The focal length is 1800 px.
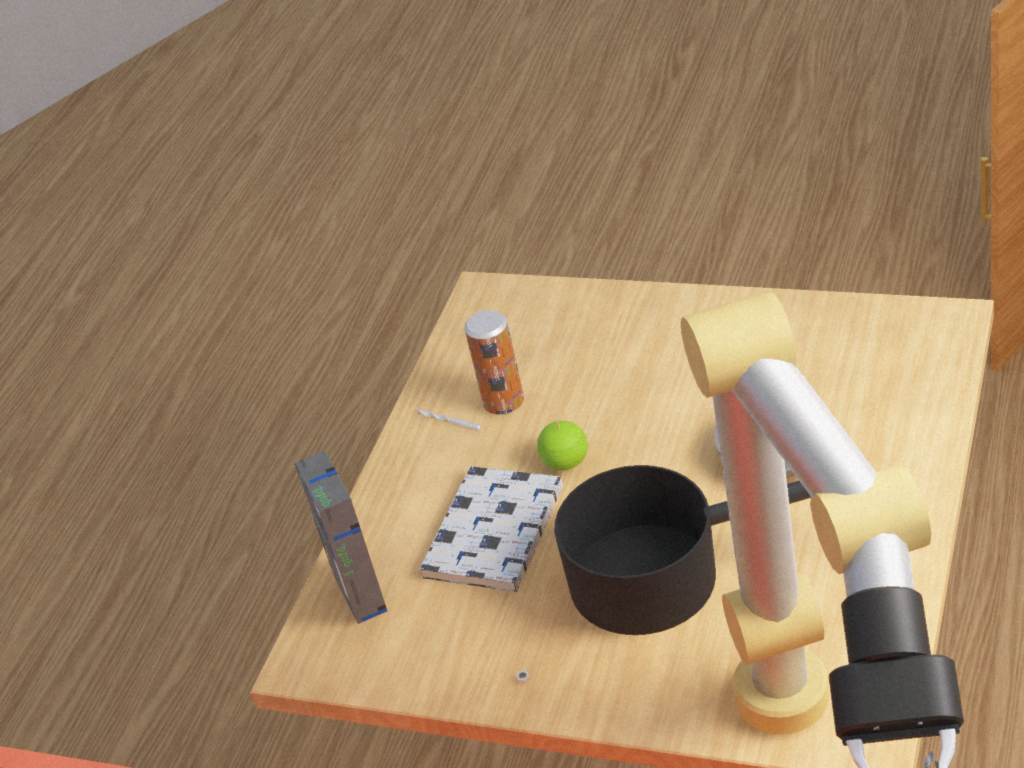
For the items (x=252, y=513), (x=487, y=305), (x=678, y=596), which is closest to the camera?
(x=678, y=596)

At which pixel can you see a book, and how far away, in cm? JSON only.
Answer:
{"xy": [492, 528], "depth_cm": 208.7}

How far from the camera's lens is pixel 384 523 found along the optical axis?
2.147 meters

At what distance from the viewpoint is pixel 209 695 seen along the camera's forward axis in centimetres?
288.9

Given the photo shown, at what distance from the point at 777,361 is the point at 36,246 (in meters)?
2.774

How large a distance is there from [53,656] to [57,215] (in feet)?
4.448

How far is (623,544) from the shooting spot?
2048 millimetres

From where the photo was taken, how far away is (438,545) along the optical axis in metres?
2.081

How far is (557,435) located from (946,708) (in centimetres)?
78.8

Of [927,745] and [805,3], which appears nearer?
[927,745]

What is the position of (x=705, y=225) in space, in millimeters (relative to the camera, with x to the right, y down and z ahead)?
(388, -318, 3602)

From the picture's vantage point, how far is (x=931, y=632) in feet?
6.173

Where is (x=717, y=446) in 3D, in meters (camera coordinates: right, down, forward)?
(0.239, 0.073, 2.090)

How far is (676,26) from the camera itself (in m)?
4.201

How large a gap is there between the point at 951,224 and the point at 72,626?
1800 millimetres

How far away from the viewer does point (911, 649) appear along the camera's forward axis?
1445 mm

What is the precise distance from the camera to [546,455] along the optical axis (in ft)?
7.000

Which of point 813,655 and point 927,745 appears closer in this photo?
point 813,655
